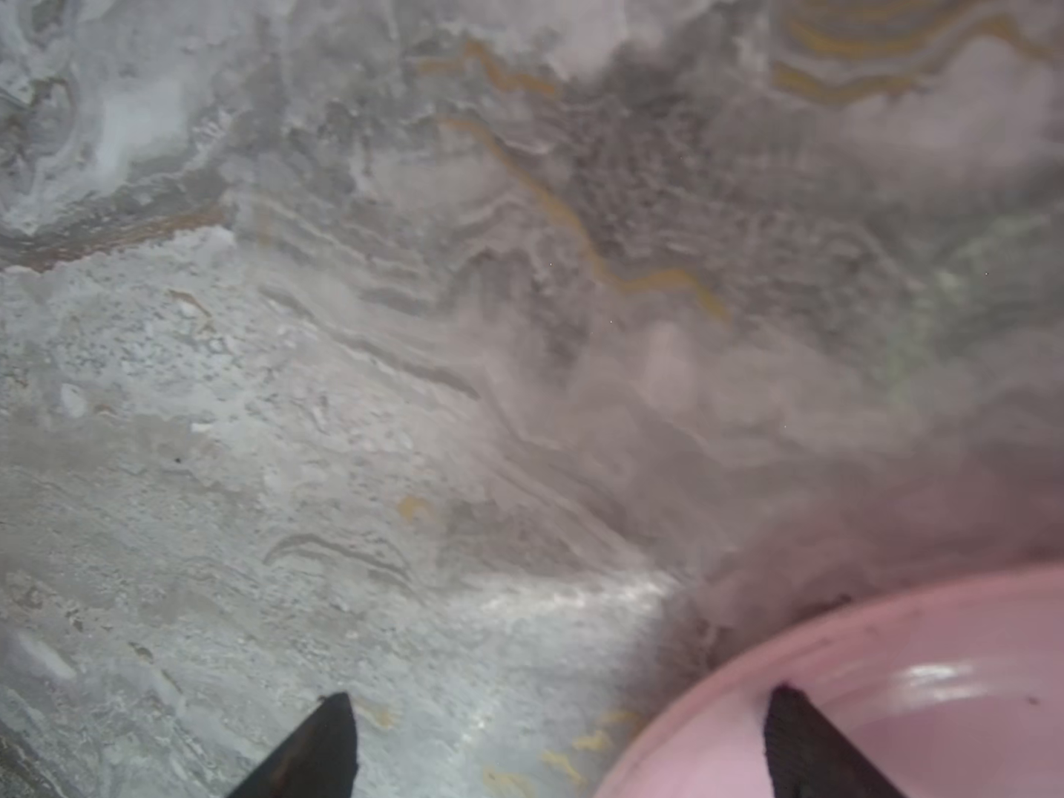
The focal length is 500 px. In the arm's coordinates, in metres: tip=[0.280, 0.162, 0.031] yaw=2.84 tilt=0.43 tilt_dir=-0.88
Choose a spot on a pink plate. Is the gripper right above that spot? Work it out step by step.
Pink plate: pixel (1051, 700)
Where the gripper would land: (584, 653)
Offset right in the picture ≈ 0.080 m
Offset up in the picture ≈ 0.011 m, after correcting for the viewing angle (in raw pixels, the point is below the landing spot)
Picture right, in the arm's axes = (cos(yaw), sin(yaw)) = (cos(2.84), sin(2.84)) = (-0.955, 0.297)
Picture up, in the arm's axes = (-sin(yaw), cos(yaw)) = (-0.297, -0.955)
Move = offset right × picture right + offset up × picture up = 0.080 × (-0.955, 0.297) + 0.011 × (-0.297, -0.955) = (-0.080, 0.013) m
New position = tip + move = (0.280, 0.162) + (-0.080, 0.013) = (0.200, 0.175) m
Distance to move = √((-0.080)² + 0.013²) = 0.081 m
Lined up (within 0.02 m)? 0.081 ≥ 0.02, so no
